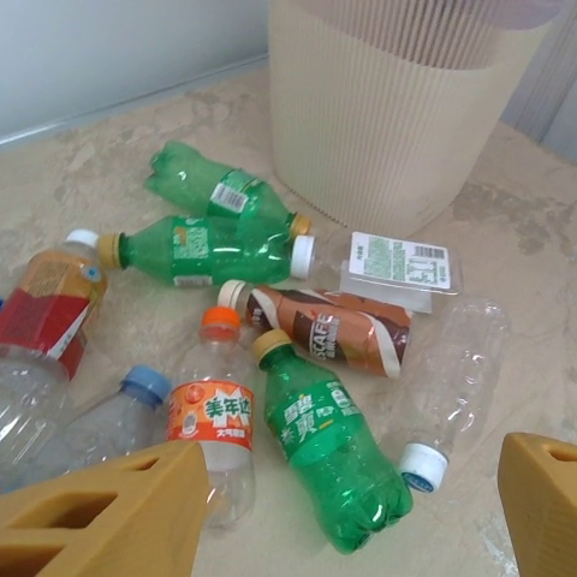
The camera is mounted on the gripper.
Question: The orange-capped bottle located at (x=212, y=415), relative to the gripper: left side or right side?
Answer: left

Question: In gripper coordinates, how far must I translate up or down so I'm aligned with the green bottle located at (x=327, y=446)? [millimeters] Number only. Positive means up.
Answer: -154

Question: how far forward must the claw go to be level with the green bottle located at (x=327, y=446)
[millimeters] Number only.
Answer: 157

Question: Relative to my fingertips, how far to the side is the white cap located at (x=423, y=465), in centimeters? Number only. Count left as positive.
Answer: -5.1

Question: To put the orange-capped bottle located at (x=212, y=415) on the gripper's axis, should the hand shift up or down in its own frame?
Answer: down

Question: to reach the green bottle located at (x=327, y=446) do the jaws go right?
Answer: No

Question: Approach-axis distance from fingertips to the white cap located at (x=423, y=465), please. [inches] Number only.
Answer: 6.3

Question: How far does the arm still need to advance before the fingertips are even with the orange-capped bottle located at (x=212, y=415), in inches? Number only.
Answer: 6.3

